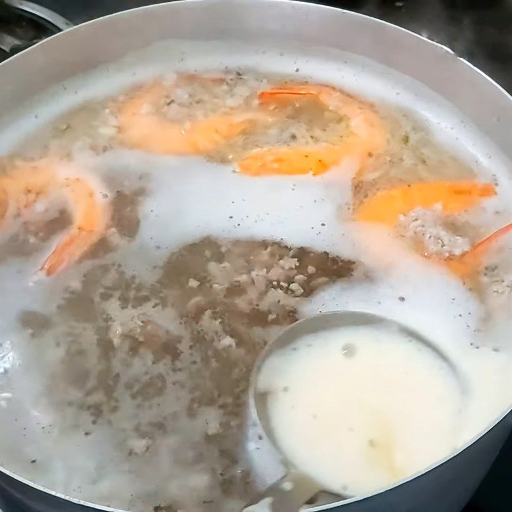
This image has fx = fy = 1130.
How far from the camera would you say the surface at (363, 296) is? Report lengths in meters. 0.514
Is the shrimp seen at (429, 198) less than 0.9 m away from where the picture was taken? Yes.
